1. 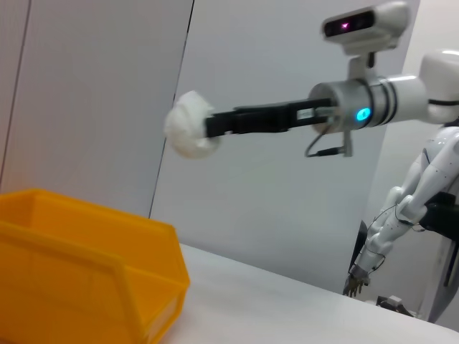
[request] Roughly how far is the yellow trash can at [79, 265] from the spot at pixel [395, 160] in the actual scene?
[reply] ~222cm
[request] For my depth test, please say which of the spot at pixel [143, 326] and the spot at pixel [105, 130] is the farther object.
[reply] the spot at pixel [105, 130]
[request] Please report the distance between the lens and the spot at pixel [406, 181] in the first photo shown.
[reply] ~197cm
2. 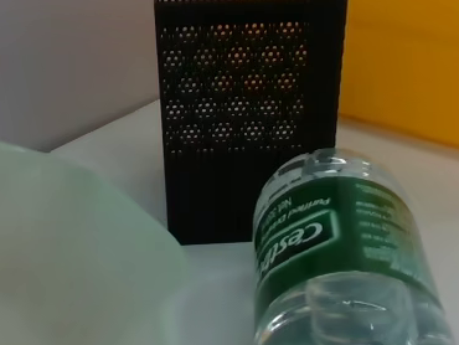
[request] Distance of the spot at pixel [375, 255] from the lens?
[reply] ~23cm
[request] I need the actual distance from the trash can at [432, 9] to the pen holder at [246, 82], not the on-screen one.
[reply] ~13cm
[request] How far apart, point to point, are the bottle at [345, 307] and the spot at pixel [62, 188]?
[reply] ~12cm
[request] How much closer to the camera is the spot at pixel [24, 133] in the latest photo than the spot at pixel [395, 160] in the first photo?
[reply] 196cm
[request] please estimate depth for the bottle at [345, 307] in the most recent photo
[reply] ~21cm
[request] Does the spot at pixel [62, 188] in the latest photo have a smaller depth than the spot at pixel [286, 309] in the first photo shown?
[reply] yes
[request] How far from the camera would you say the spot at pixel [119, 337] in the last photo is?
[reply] ~25cm
